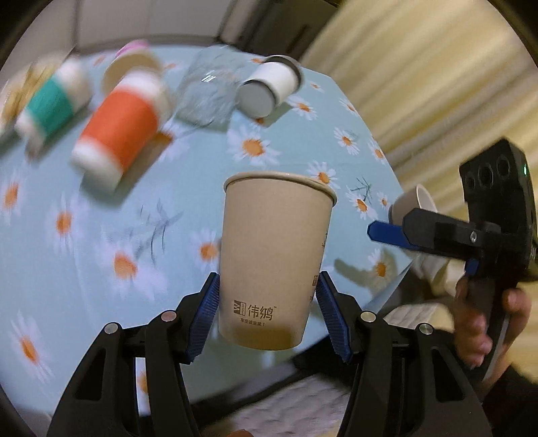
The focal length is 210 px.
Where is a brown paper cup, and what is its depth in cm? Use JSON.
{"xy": [274, 259], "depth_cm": 9.5}
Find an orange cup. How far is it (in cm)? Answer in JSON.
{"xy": [123, 129], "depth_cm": 11.7}
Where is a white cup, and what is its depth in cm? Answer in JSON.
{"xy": [269, 87], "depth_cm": 21.3}
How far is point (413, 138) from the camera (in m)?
0.67
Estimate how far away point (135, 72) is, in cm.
11.8
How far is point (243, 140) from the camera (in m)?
0.23
